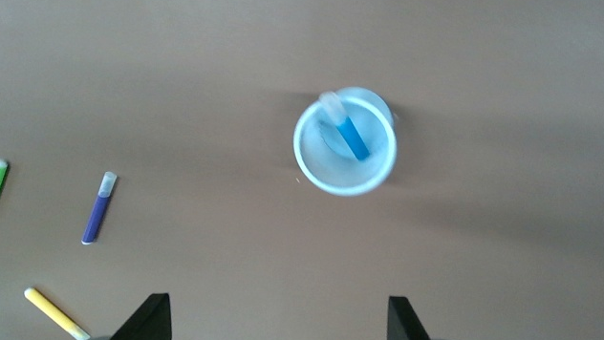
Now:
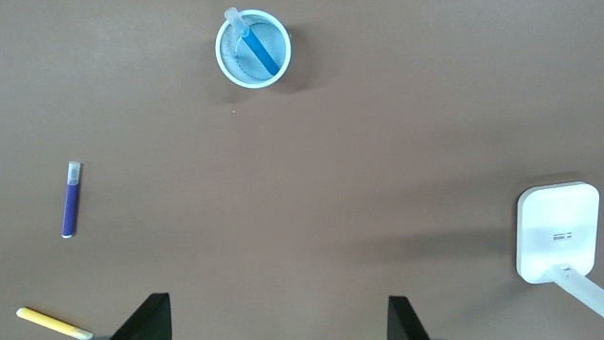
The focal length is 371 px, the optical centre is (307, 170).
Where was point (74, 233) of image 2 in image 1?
[93, 241]
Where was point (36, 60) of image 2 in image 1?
[97, 55]
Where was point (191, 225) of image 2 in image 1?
[215, 278]
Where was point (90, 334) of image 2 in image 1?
[87, 335]
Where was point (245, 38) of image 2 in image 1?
[338, 126]
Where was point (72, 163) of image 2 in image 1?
[108, 175]
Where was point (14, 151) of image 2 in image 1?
[55, 141]
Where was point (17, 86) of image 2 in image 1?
[72, 76]
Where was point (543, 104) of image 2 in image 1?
out of view
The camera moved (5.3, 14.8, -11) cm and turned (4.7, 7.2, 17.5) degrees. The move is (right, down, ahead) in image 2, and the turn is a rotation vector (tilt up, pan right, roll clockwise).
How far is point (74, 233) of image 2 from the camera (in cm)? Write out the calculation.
Same point in image 1: (93, 241)
Lens distortion: small
Without the rotation = (93, 241) rotated by (-4.7, -7.2, -17.5) degrees = (60, 356)
Shift in y = 356 - 233 = 123 px
Pixels from centre = 356 - 170 = 186 px
Depth = (focal length * move down - pixels from centre * move ahead) / shift = (371 * 14.8 - 186 * (-11)) / 123 = (5490.8 - (-2046)) / 123 = 7536.8 / 123 = 61.3 cm
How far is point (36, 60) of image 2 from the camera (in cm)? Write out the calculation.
Same point in image 1: (97, 55)
Lens distortion: small
Without the rotation = (97, 55) rotated by (-4.7, -7.2, -17.5) degrees = (12, 159)
Shift in y = 159 - 60 = 99 px
Pixels from centre = 159 - 170 = -11 px
Depth = (focal length * move down - pixels from centre * move ahead) / shift = (371 * 14.8 - (-11) * (-11)) / 99 = (5490.8 - 121) / 99 = 5369.8 / 99 = 54.2 cm
